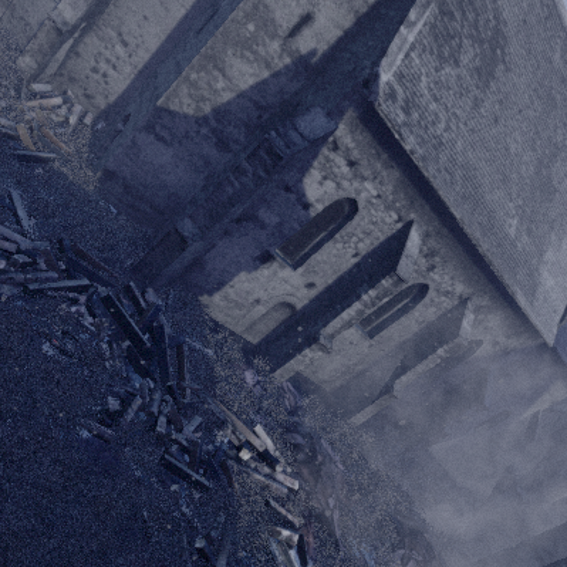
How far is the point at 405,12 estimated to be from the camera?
10722mm

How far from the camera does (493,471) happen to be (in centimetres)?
2301

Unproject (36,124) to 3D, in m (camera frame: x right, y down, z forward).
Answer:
(-6.50, -4.14, 11.84)

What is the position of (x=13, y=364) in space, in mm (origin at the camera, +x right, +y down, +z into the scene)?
(-4185, 1261, 6756)

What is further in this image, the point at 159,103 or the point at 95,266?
the point at 159,103

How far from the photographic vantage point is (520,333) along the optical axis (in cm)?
1764

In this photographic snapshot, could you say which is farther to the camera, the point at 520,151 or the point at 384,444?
the point at 384,444

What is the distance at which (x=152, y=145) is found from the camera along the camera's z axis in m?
12.6

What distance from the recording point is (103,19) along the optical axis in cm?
1418

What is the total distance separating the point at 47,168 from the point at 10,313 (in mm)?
5518

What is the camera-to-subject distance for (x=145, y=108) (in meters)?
12.6

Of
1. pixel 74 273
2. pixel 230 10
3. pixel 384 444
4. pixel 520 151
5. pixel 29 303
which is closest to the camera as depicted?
pixel 29 303

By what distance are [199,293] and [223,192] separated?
371 centimetres

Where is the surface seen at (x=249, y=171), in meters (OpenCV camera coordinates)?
(-0.78, -2.47, 10.25)

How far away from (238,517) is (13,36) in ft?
54.3

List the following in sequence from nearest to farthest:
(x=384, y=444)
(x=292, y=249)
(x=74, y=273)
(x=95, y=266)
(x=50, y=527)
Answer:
(x=50, y=527)
(x=74, y=273)
(x=95, y=266)
(x=292, y=249)
(x=384, y=444)

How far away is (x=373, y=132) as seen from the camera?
37.1 ft

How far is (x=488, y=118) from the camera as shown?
13.3m

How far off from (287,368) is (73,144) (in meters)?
9.25

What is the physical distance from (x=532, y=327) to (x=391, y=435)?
6.78 m

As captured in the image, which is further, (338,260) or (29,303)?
(338,260)

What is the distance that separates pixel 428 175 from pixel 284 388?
291 inches

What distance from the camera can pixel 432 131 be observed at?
11.9 metres
